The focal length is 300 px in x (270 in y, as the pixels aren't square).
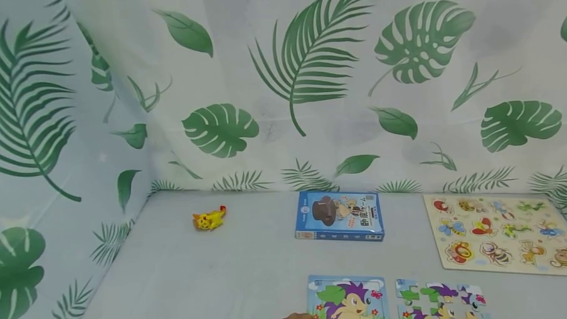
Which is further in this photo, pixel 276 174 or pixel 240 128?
pixel 276 174

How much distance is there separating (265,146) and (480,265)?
524 mm

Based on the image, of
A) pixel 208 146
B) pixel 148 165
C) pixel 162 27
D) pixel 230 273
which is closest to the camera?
pixel 162 27

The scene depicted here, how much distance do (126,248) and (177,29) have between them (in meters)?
0.494

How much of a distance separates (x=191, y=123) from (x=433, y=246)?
1.867 ft

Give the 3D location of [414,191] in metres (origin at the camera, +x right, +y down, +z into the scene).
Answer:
(0.334, 0.089, 0.740)

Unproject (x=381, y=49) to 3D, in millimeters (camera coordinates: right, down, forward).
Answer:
(153, -188, 477)

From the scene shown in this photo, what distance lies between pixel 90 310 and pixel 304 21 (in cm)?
66.6

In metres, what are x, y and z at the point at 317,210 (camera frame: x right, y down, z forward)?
(0.078, 0.128, 0.678)

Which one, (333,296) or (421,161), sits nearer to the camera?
(333,296)

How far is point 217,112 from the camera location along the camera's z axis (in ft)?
1.981

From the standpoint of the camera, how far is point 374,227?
24.99 inches

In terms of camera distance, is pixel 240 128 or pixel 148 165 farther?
pixel 148 165

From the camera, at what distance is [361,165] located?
695 millimetres

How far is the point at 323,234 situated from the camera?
2.089 ft

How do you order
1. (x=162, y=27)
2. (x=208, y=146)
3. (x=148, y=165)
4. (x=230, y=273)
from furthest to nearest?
(x=148, y=165) → (x=208, y=146) → (x=230, y=273) → (x=162, y=27)

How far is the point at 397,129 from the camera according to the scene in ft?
1.956

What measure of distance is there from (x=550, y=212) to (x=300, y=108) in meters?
0.645

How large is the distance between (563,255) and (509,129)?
31.0cm

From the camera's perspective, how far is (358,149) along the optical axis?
2.174 feet

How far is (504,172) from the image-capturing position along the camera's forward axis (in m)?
0.671

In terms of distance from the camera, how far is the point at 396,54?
0.477 meters

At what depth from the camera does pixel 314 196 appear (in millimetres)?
708
